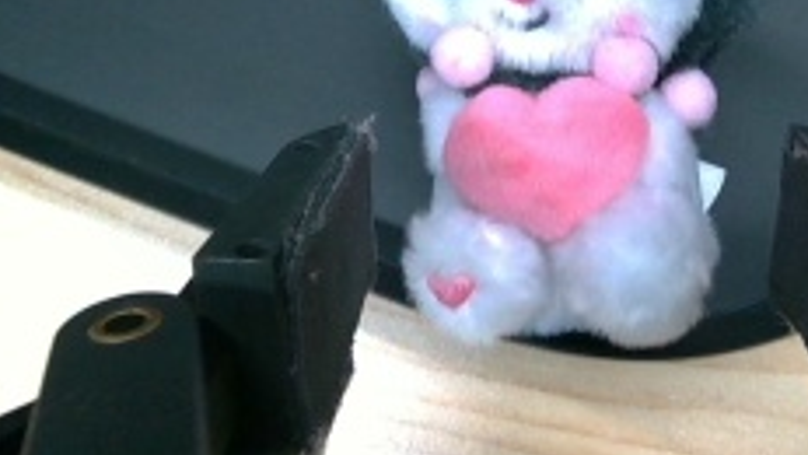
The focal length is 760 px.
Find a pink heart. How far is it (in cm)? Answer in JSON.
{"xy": [547, 148], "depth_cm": 11.3}
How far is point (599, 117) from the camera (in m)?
0.114
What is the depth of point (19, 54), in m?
0.174
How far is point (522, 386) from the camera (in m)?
0.164
